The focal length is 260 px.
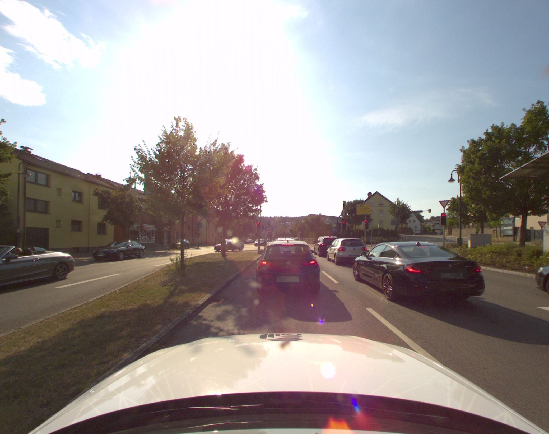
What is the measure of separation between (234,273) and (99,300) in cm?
480

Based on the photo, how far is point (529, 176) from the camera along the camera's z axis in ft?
38.7

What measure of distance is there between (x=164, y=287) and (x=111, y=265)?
33.4 ft

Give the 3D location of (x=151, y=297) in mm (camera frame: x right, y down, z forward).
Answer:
(-2874, 1860, 5871)

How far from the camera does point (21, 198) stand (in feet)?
63.5

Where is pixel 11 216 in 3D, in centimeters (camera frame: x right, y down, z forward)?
(-1943, 1, 1916)

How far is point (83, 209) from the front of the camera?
2542 cm

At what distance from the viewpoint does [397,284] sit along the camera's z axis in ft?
18.0

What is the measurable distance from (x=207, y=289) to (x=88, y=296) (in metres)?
3.07

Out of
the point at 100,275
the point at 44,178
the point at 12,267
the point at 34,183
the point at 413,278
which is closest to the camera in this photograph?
the point at 413,278

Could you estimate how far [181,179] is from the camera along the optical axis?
822 centimetres

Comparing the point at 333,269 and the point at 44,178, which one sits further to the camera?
the point at 44,178

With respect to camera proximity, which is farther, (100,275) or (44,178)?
(44,178)

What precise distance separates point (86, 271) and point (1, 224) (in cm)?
1224

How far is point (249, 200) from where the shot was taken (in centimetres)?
1905

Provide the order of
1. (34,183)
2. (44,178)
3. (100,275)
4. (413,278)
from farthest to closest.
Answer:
(44,178) → (34,183) → (100,275) → (413,278)

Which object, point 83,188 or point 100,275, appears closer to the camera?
point 100,275

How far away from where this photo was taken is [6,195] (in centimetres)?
1437

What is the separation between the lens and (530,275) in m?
8.95

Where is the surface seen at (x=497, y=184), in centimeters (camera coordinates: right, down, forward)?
(1172, -167, 1354)

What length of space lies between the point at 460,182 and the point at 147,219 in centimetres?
3675

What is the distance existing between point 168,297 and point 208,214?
11957 millimetres

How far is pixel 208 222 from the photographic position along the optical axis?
2534 inches
